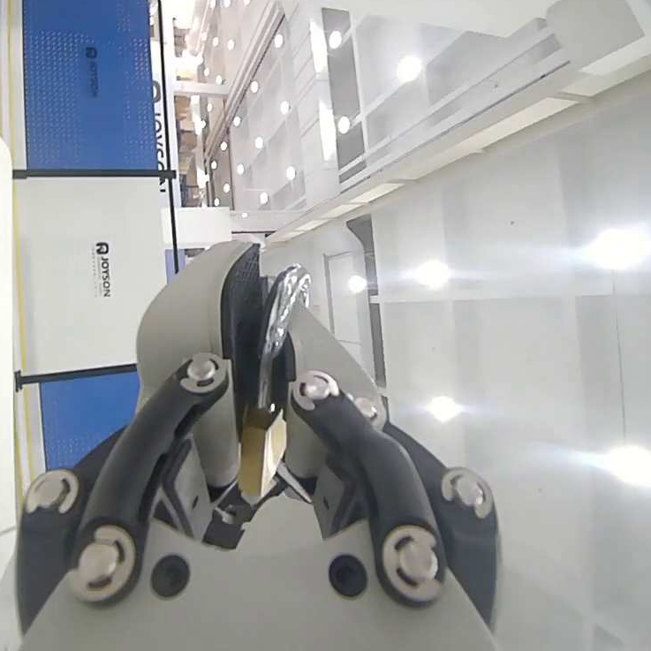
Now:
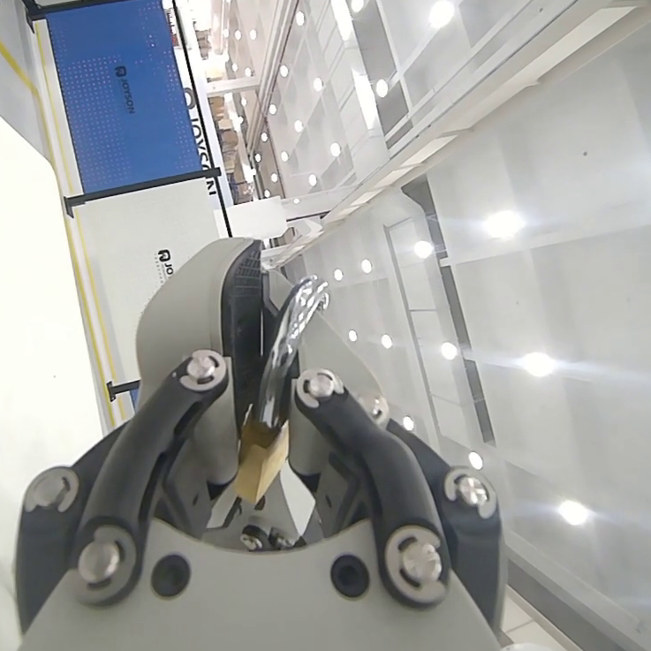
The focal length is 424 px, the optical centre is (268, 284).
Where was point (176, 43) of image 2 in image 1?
[152, 35]
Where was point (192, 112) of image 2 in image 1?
[156, 106]
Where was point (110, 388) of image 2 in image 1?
[19, 378]
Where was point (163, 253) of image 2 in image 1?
[102, 246]
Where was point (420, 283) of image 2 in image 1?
[349, 315]
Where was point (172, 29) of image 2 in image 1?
[151, 20]
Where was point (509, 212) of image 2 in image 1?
[439, 263]
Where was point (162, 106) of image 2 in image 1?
[127, 96]
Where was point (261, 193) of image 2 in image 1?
[210, 201]
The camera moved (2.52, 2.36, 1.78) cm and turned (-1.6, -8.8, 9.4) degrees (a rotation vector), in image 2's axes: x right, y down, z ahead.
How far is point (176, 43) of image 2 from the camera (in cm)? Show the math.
In image 1: (152, 35)
Lens distortion: small
Corrected for the turn = (152, 35) rotated by (1.6, 8.8, -9.4) degrees = (179, 45)
Shift in x = 179 − 176 = 3 px, too small to triangulate
Estimated depth ≈ 334.2 cm
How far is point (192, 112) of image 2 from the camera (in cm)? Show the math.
In image 1: (156, 106)
Lens distortion: small
Corrected for the turn = (156, 106) rotated by (1.6, 8.8, -9.4) degrees = (195, 113)
Shift in x = 195 − 192 = 3 px, too small to triangulate
Estimated depth ≈ 325.7 cm
